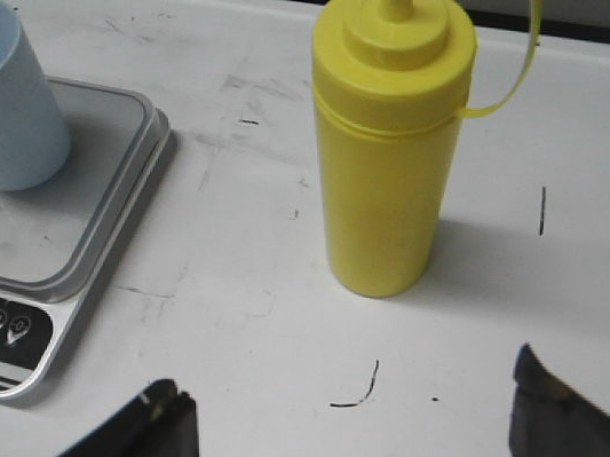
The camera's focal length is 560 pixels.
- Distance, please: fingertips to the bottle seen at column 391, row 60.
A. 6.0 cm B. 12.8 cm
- B
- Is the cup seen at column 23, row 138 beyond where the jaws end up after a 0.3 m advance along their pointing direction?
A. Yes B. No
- B
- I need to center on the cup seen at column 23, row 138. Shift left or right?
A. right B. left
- B
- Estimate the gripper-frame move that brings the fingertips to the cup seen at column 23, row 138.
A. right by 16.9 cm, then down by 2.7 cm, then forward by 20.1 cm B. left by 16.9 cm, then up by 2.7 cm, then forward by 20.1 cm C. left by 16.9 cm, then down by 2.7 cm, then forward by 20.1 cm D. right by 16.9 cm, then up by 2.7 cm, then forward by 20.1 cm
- B
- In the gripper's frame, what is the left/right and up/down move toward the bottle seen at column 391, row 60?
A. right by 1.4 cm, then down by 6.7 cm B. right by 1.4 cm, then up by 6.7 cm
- B
